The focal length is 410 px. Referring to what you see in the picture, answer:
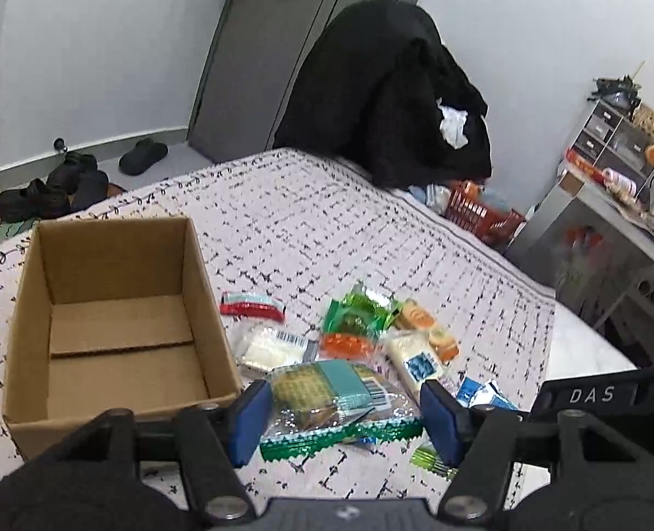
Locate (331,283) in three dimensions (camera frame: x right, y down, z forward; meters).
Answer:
(0.006, 0.024, 0.532)

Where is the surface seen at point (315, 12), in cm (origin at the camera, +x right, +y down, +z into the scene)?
(-5.2, -91.9, 127.0)

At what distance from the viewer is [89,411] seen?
280mm

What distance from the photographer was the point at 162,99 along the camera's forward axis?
152.8cm

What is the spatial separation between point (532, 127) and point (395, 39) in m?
0.573

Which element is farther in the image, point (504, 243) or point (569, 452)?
point (504, 243)

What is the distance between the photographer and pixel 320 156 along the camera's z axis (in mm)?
828

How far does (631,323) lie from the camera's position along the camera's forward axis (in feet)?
3.339

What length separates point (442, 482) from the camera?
328 mm

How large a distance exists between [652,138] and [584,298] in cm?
48.0

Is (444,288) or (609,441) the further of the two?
(444,288)

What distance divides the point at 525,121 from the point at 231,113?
1.163 m

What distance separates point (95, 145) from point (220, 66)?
24.57 inches

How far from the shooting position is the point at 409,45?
69.1 centimetres

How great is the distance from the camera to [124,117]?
142.2 cm

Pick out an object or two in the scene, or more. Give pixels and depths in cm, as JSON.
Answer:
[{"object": "empty cardboard box", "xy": [118, 320], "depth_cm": 36.2}, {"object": "black label strip", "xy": [591, 395], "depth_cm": 11.3}]

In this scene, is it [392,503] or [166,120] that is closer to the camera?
[392,503]

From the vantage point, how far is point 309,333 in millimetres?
450
